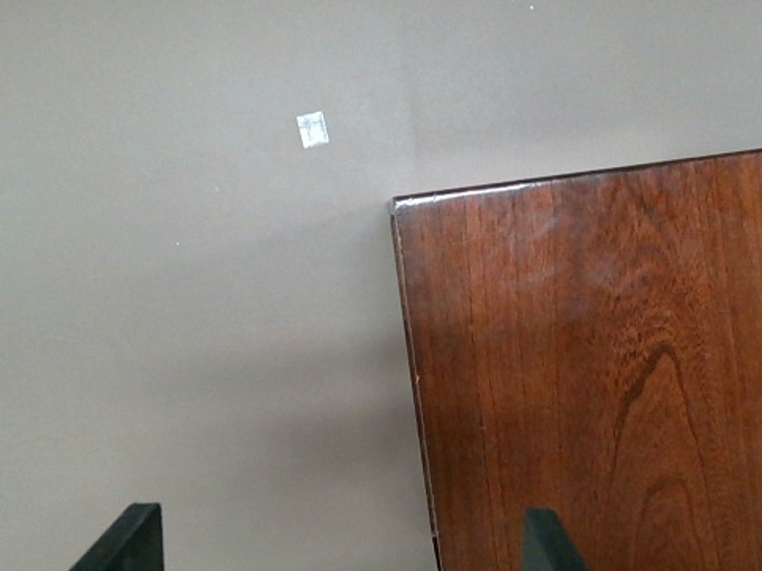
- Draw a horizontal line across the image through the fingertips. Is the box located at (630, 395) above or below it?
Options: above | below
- above
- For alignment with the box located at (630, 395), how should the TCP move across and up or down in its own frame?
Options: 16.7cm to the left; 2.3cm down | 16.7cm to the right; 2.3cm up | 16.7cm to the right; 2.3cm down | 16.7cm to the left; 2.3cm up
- 16.7cm to the right; 2.3cm down
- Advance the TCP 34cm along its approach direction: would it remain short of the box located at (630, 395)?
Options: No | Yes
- No
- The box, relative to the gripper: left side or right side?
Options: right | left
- right
